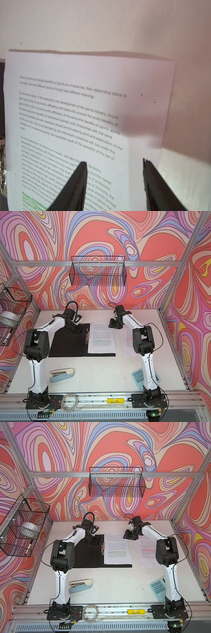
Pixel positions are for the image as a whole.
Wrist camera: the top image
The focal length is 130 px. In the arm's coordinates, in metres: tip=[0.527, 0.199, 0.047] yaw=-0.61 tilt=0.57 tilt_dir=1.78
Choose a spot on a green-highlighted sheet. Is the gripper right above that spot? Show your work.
Green-highlighted sheet: at (75, 99)
Going straight down, the gripper lands at: (125, 149)
Offset right in the picture ≈ -0.054 m
Offset up in the picture ≈ 0.041 m
Picture right, in the arm's axes = (cos(yaw), sin(yaw)) = (cos(-0.61), sin(-0.61)) = (0.820, -0.573)
Picture up, in the arm's axes = (-sin(yaw), cos(yaw)) = (0.573, 0.820)
Move = offset right × picture right + offset up × picture up = -0.054 × (0.820, -0.573) + 0.041 × (0.573, 0.820) = (-0.021, 0.065) m
Goal = tip + move = (0.527, 0.199) + (-0.021, 0.065) = (0.506, 0.264) m
Distance to move = √((-0.021)² + 0.065²) = 0.068 m
Lined up (within 0.02 m)? 0.068 ≥ 0.02, so no
